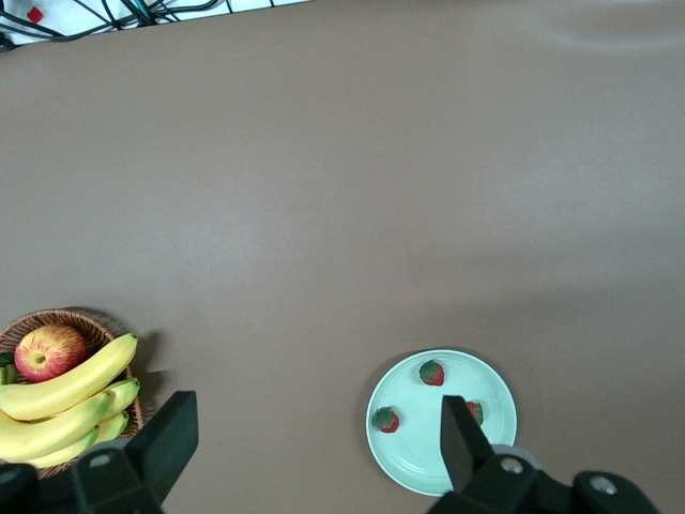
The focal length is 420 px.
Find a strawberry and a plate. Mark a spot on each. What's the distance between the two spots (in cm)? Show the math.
Strawberry: at (431, 374), depth ≈ 54.8 cm
Plate: at (408, 454), depth ≈ 57.2 cm
Gap in the image plane ≈ 12.1 cm
Depth gap = 57.2 − 54.8 = 2.4 cm
Total distance = √(gap in the image plane² + depth gap²) = √(12.1² + 2.4²) = 12.3 cm
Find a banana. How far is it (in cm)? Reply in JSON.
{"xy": [27, 402], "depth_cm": 49.5}
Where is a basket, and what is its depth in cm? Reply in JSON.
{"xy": [96, 326], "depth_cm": 54.7}
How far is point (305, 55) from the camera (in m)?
0.56
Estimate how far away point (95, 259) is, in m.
0.58
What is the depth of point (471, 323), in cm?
56.6
